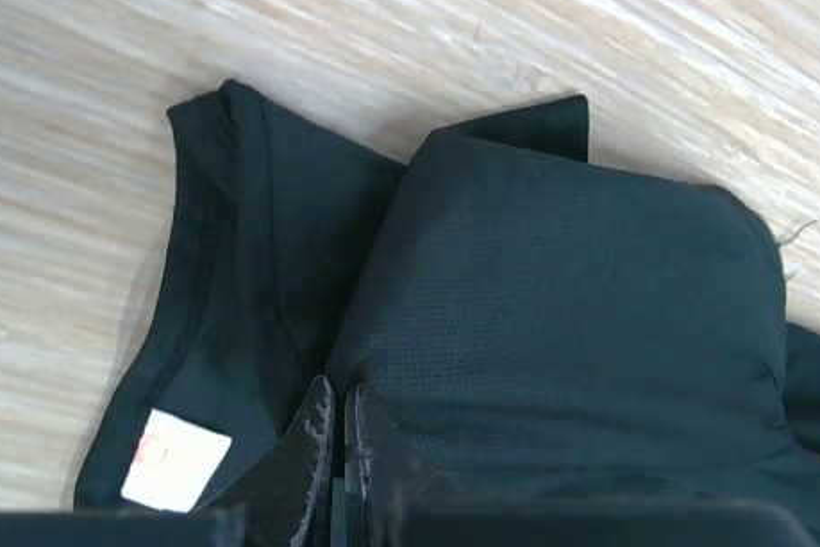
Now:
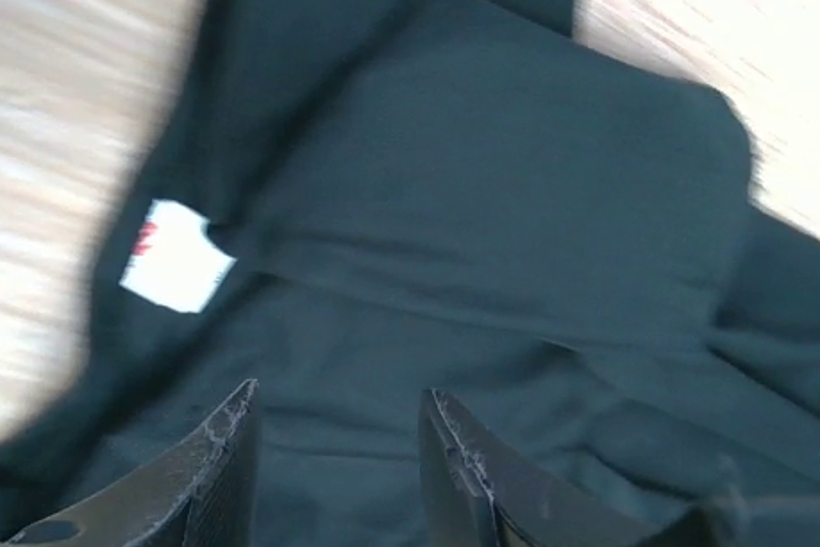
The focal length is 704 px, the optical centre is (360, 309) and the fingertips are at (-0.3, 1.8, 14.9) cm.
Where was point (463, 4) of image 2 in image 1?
[448, 145]
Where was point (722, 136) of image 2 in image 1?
[733, 224]
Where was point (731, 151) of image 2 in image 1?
[746, 237]
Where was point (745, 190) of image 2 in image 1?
[779, 276]
